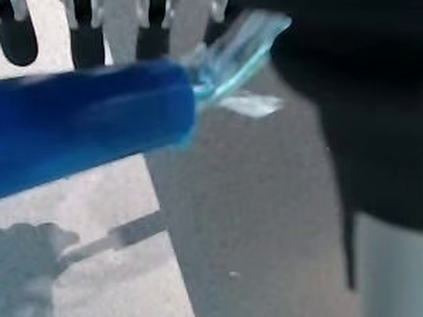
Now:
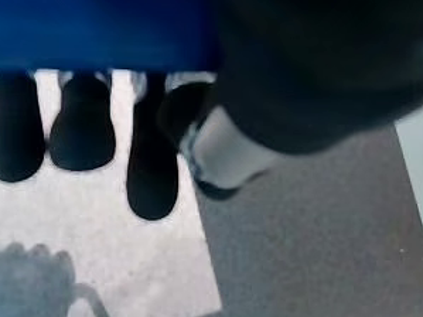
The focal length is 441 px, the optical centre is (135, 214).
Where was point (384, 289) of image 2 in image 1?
[309, 183]
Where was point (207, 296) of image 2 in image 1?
[143, 196]
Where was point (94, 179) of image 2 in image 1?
hidden
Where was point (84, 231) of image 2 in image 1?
hidden
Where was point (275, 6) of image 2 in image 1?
on the gripper
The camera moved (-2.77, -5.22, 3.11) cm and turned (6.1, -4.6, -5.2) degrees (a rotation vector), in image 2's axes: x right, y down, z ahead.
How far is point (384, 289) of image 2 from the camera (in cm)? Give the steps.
Same point in image 1: (309, 183)
Lens distortion: small
Without the rotation = (309, 183) rotated by (-6.1, 4.6, 5.2) degrees = (351, 248)
Parallax in y = 248 - 289 = -41 px
Pixels from centre = 248 - 214 = 34 px
Depth = (focal length × move down - pixels from centre × move ahead) / parallax = (441 × (-5.22) - 34 × 3.11) / (-41) = (-2302.02 - 105.74) / (-41) = -2407.76 / (-41) = 58.7 cm
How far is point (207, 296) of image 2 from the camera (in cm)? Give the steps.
Same point in image 1: (143, 196)
Lens distortion: small
Without the rotation = (143, 196) rotated by (-6.1, 4.6, 5.2) degrees = (178, 245)
Parallax in y = 245 - 296 = -51 px
Pixels from centre = 245 - 214 = 31 px
Depth = (focal length × move down - pixels from centre × move ahead) / parallax = (441 × (-5.22) - 31 × 3.11) / (-51) = (-2302.02 - 96.41) / (-51) = -2398.43 / (-51) = 47.0 cm
